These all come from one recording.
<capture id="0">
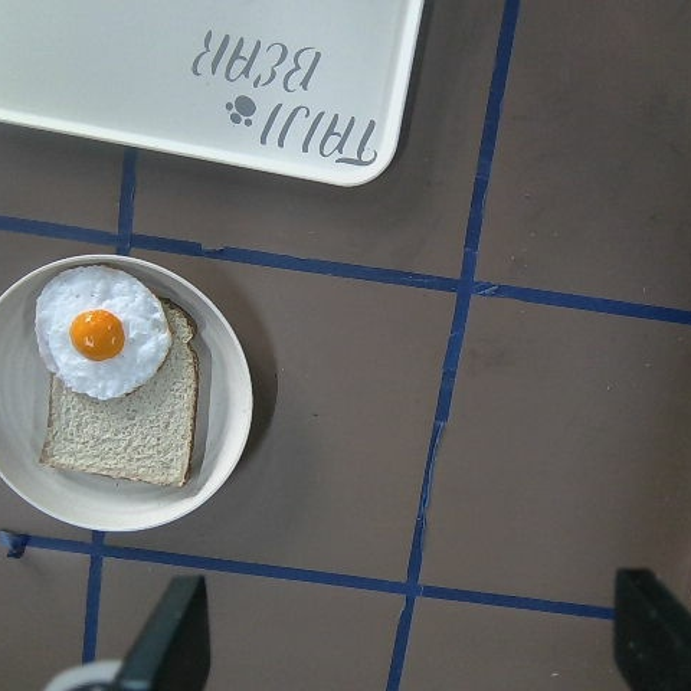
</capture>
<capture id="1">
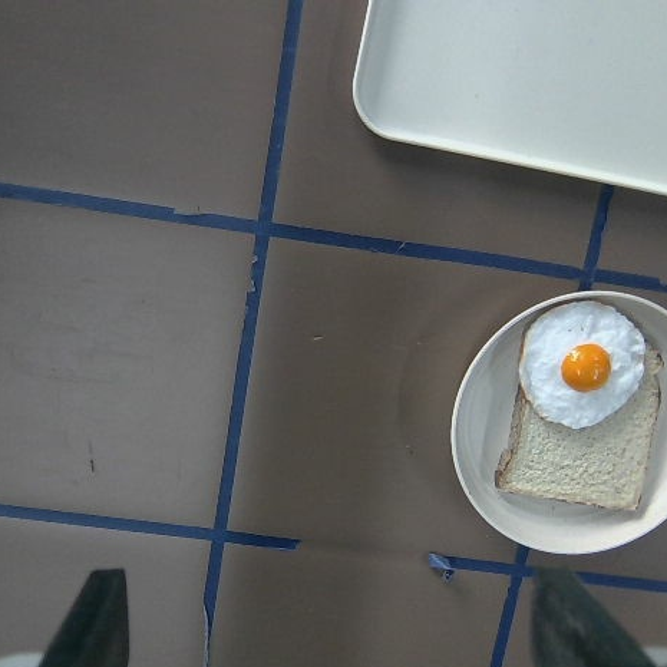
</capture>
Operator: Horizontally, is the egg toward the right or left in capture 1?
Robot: Right.
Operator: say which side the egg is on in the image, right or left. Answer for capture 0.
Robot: Left.
